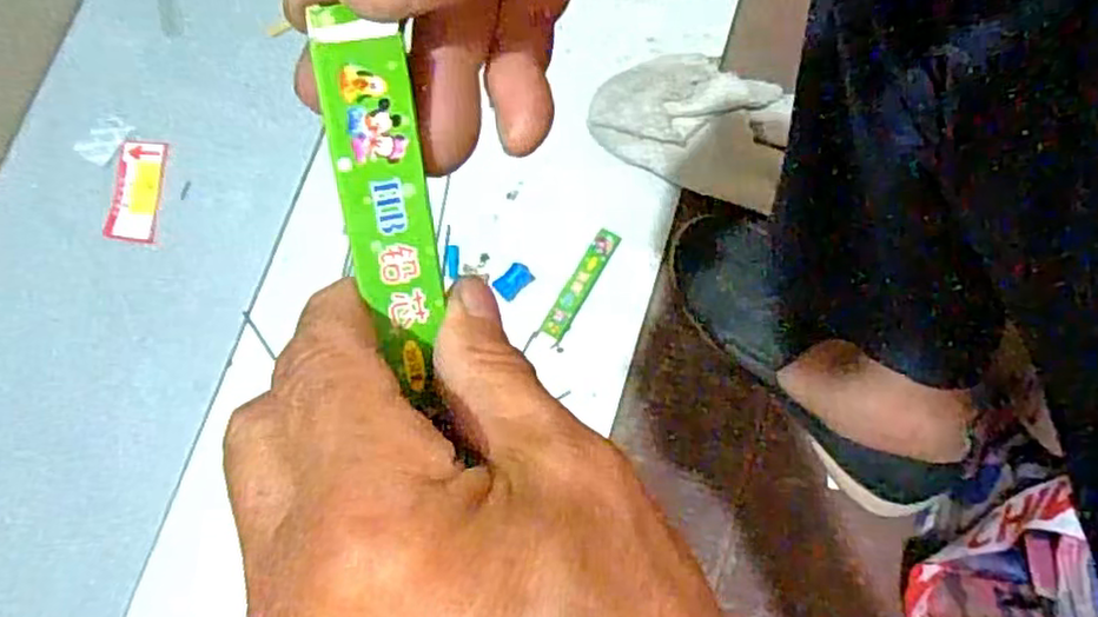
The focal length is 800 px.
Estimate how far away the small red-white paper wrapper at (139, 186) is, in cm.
68.1
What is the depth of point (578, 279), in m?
0.656
